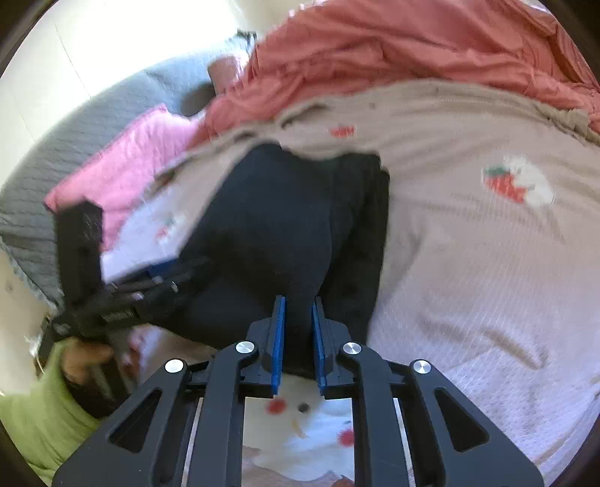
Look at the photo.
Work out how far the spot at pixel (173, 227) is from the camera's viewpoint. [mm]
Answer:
426 mm.
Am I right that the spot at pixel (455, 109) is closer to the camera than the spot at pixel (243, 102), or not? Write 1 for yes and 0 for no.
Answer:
1
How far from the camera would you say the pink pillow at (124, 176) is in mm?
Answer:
Looks like 645 mm.
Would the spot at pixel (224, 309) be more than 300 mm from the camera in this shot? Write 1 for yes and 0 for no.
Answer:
0
